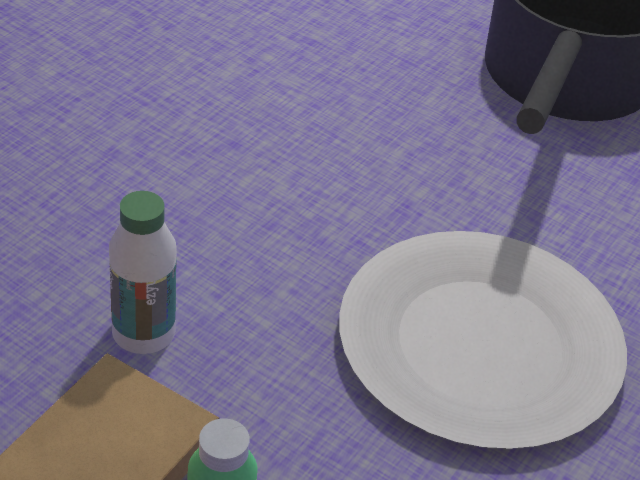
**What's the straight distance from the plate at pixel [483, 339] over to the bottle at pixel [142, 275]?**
Around 26.5 cm.

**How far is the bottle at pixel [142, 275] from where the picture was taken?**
Around 90.1 cm.

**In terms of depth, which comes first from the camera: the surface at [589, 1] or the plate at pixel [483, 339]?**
The plate at pixel [483, 339].

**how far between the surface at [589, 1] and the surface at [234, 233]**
Around 47.2 cm.

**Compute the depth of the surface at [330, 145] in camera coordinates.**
Around 114.5 cm.

